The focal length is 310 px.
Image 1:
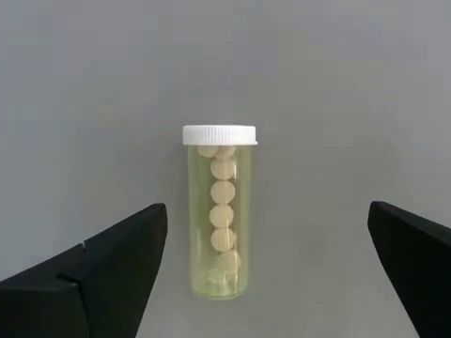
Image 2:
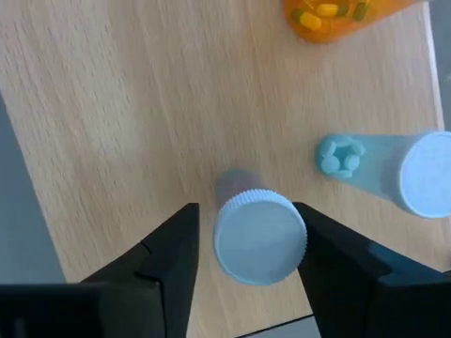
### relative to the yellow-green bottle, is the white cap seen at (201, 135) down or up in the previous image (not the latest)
up

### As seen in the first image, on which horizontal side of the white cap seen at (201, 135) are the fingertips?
right

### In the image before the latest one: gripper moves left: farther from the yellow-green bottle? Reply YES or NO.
NO.

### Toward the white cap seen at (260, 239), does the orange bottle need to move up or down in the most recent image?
down

